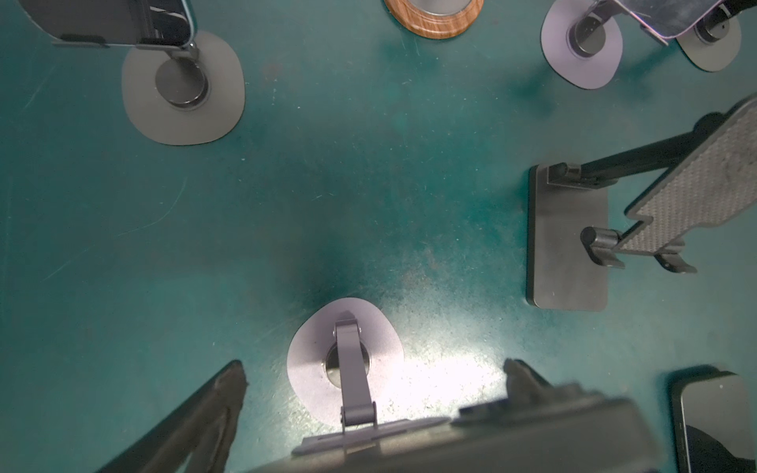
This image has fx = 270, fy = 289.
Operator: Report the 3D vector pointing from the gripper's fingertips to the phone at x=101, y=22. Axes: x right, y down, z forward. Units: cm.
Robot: -13.3, -14.6, 3.5
